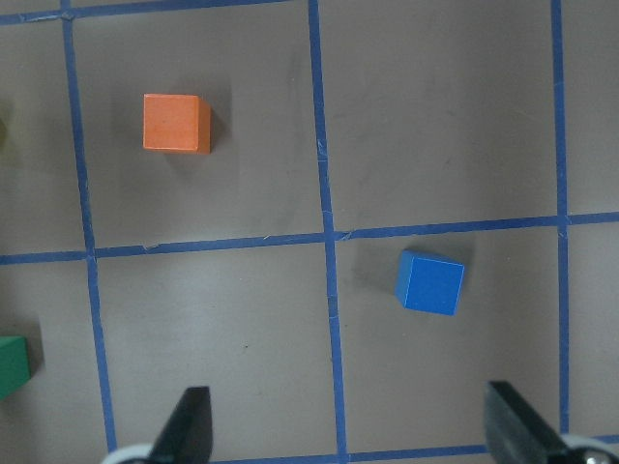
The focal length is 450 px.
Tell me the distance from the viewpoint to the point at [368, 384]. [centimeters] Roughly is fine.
47cm

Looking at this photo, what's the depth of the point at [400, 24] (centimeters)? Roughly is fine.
44cm

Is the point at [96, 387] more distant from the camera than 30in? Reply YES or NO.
NO

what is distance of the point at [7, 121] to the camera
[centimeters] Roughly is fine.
45cm

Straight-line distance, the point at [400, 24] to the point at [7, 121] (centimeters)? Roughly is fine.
40cm

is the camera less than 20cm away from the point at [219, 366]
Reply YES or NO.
NO

